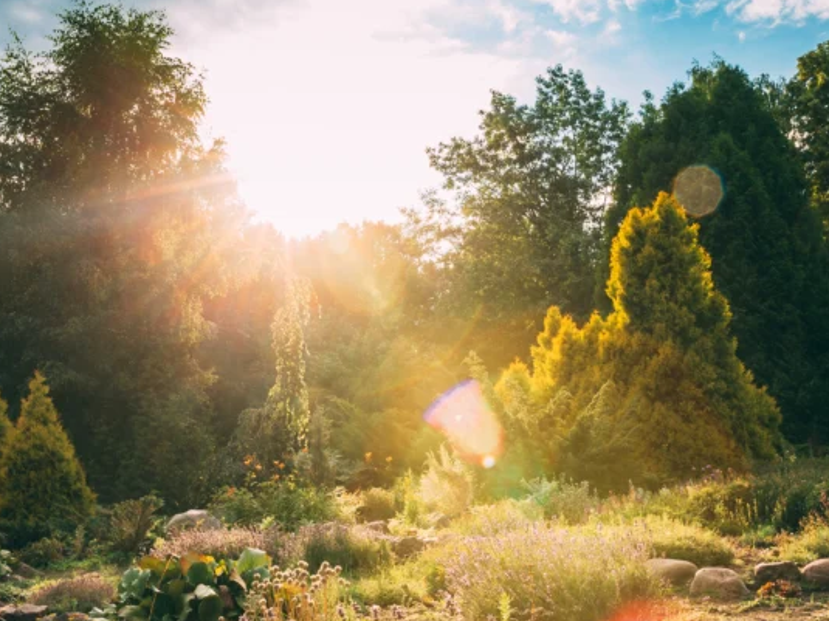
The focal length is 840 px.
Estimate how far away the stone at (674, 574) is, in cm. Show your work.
Endpoints: (645, 564), (698, 570)
Actual span ≈ 39.8 cm
Span in pixels = √((698 − 645)² + (570 − 564)²) = 53 px
Depth = focal length × actual span / span in pixels = 840 × 39.8 / 53 = 630.8 cm
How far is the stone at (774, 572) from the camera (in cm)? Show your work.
Endpoints: (753, 579), (800, 573)
Actual span ≈ 34.4 cm
Span in pixels = √((800 − 753)² + (579 − 573)²) = 47 px
Depth = focal length × actual span / span in pixels = 840 × 34.4 / 47 = 614.8 cm
